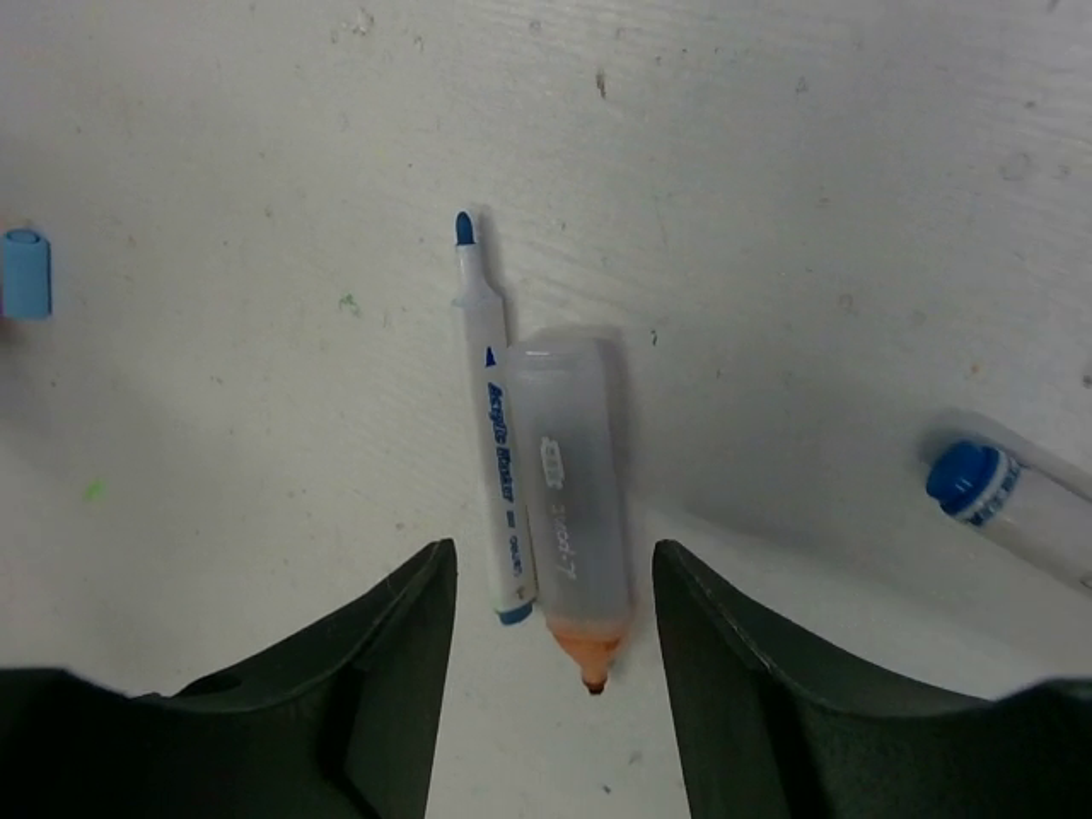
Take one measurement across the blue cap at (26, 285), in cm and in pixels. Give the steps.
Physical span ≈ 3.1 cm
Endpoints: (26, 229), (26, 318)
Apparent span = 318 - 229 = 89 px
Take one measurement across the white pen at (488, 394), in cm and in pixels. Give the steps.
Physical span ≈ 11.0 cm
Endpoints: (466, 213), (517, 621)
Apparent span = √((517 - 466)² + (621 - 213)²) = 411 px
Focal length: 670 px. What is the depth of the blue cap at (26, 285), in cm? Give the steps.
Depth = focal length · physical span / apparent span = 670 · 3.1 / 89 = 23.3 cm
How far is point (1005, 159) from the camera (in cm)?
11.3
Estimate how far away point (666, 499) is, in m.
0.165
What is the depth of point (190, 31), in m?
0.170
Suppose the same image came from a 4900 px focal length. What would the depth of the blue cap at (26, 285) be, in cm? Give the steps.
Depth = focal length · physical span / apparent span = 4900 · 3.1 / 89 = 170.7 cm
